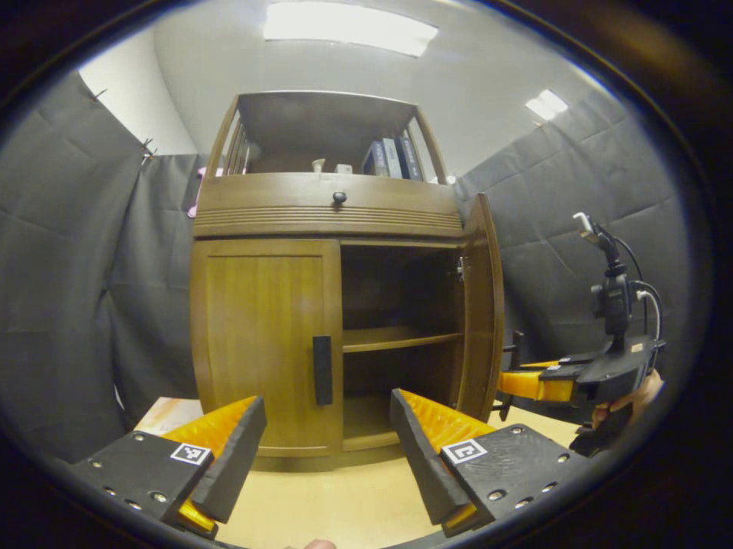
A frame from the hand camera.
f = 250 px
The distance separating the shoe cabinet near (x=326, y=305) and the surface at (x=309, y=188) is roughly 22 cm.
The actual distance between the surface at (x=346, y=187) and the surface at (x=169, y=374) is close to 101 cm.
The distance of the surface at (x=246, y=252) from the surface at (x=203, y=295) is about 10 cm.
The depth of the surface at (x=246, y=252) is 32 cm.
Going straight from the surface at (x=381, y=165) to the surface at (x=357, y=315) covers 51 cm.
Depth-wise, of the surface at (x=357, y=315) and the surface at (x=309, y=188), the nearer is the surface at (x=309, y=188).
